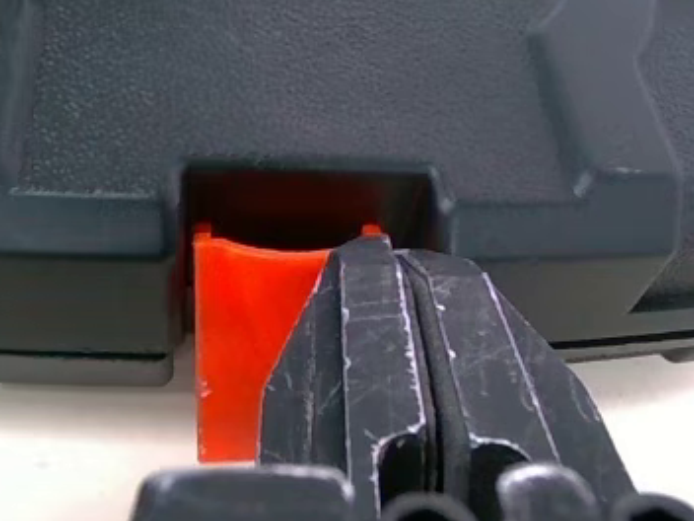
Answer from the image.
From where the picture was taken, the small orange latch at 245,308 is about 10.6 cm away.
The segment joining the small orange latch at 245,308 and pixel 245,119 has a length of 2.7 cm.
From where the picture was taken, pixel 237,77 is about 11.5 cm away.
